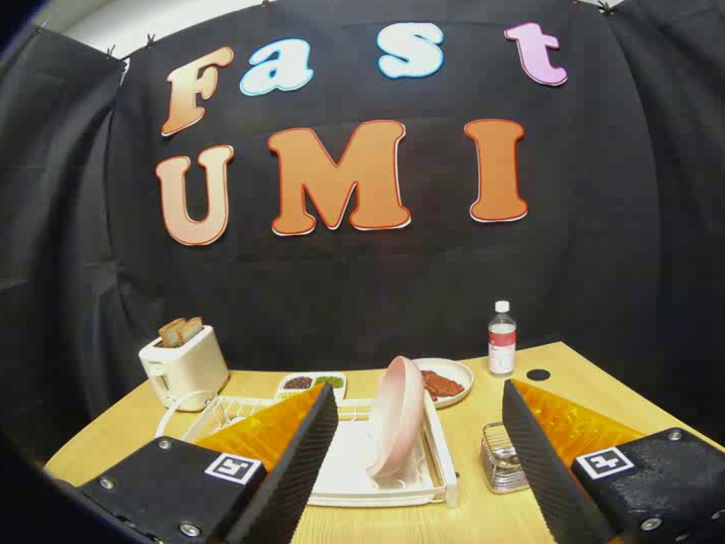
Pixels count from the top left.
As for the white dish rack at (447, 464) and the cream toaster at (186, 366), the farther away is the cream toaster.
Of the two, the point at (616, 260) and the point at (448, 481), the farther is the point at (616, 260).
From where the picture was taken, the point at (581, 316) is about 0.767 meters away.
In this image, the depth of the point at (268, 42) is roughly 0.725 meters.
The distance from the camera to the point at (199, 43) is 0.741 meters.
The depth of the point at (500, 124) is 0.712 meters.
In this image, the depth of the point at (457, 202) is roughly 0.759 meters.
